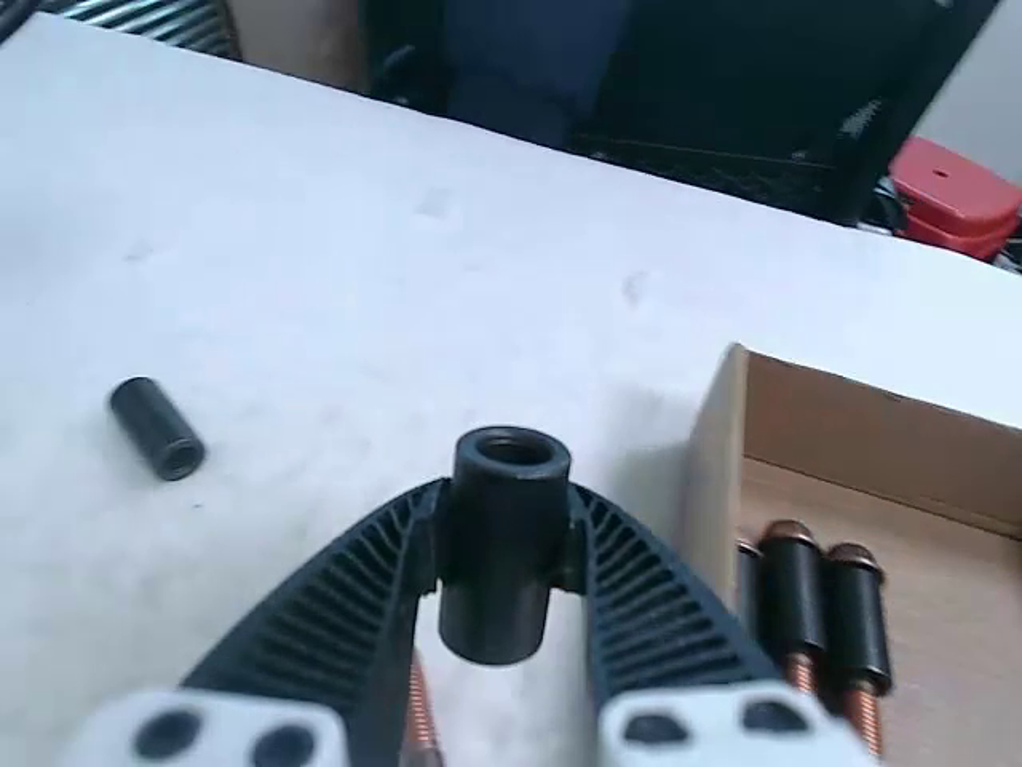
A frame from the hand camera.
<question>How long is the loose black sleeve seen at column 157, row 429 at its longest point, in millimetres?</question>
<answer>Around 41 millimetres, longest side.</answer>
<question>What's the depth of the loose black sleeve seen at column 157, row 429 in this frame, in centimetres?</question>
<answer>It's about 23.9 centimetres away.</answer>
